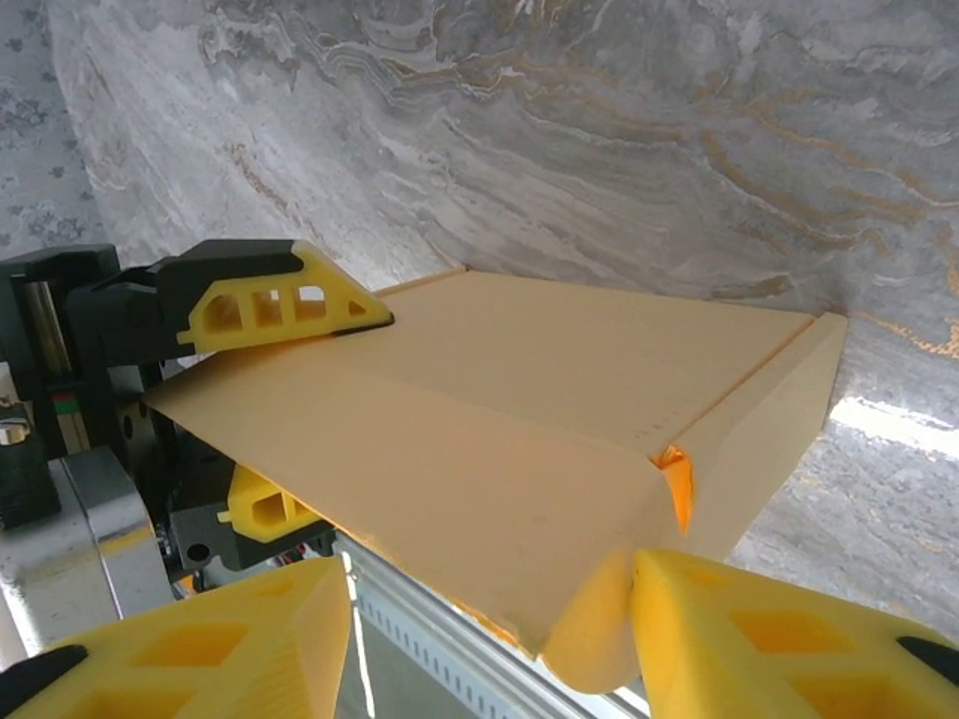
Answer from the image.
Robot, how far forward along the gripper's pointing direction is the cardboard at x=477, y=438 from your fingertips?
Approx. 1.3 inches
